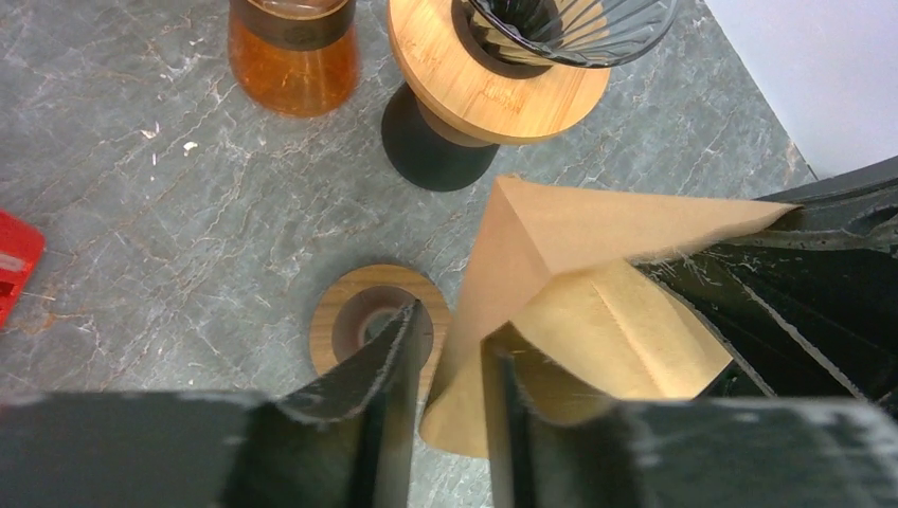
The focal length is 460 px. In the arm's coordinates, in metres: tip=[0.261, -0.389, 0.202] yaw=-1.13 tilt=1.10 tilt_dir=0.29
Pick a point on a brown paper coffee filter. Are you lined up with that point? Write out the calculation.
Brown paper coffee filter: pixel (603, 227)
Going straight down, the gripper lands at: (377, 331)
Offset right in the picture ≈ 0.028 m
Offset up in the picture ≈ 0.019 m
Picture right, in the arm's axes = (cos(yaw), sin(yaw)) = (cos(-1.13), sin(-1.13)) = (0.427, -0.904)
Picture up, in the arm's axes = (-sin(yaw), cos(yaw)) = (0.904, 0.427)
Move = offset right × picture right + offset up × picture up = 0.028 × (0.427, -0.904) + 0.019 × (0.904, 0.427) = (0.029, -0.017) m
Goal = tip + move = (0.261, -0.389) + (0.029, -0.017) = (0.290, -0.406) m
Length of the move = √(0.029² + (-0.017)²) = 0.034 m
Lined up (within 0.02 m)? 0.034 ≥ 0.02, so no
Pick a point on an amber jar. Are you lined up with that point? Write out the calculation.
Amber jar: pixel (291, 36)
Going straight down, the gripper lands at: (377, 331)
Offset right in the picture ≈ -0.063 m
Offset up in the picture ≈ 0.154 m
Picture right, in the arm's axes = (cos(yaw), sin(yaw)) = (cos(-1.13), sin(-1.13)) = (0.427, -0.904)
Picture up, in the arm's axes = (-sin(yaw), cos(yaw)) = (0.904, 0.427)
Move = offset right × picture right + offset up × picture up = -0.063 × (0.427, -0.904) + 0.154 × (0.904, 0.427) = (0.112, 0.123) m
Goal = tip + move = (0.261, -0.389) + (0.112, 0.123) = (0.373, -0.266) m
Length of the move = √(0.112² + 0.123²) = 0.166 m
Lined up (within 0.02 m)? 0.166 ≥ 0.02, so no
